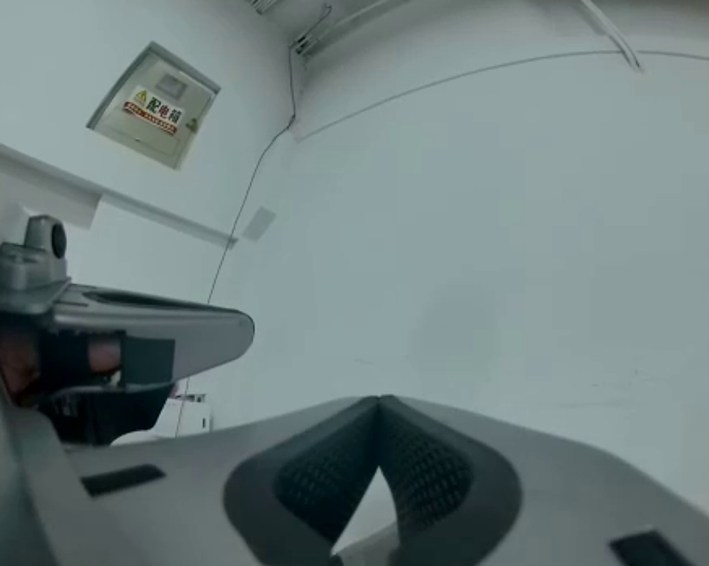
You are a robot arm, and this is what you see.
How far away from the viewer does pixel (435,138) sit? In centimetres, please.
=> 82.2 centimetres
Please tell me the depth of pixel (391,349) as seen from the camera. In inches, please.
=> 29.3 inches
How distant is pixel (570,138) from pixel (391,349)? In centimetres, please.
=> 89.4 centimetres
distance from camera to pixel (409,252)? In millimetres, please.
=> 786 millimetres
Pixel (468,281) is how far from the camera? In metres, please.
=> 0.656 metres
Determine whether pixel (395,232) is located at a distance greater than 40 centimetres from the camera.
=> yes
